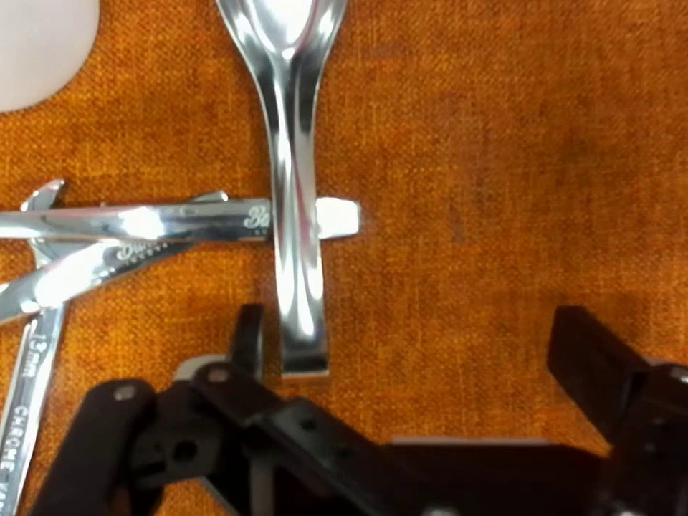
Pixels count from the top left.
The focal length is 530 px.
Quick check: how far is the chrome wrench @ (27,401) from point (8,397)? 0.6 centimeters
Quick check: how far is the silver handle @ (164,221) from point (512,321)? 11.9 centimeters
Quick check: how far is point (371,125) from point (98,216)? 9.3 centimeters
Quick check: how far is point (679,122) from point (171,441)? 18.8 centimeters
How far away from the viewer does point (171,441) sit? 10.9 centimeters
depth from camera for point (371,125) 17.6 centimeters
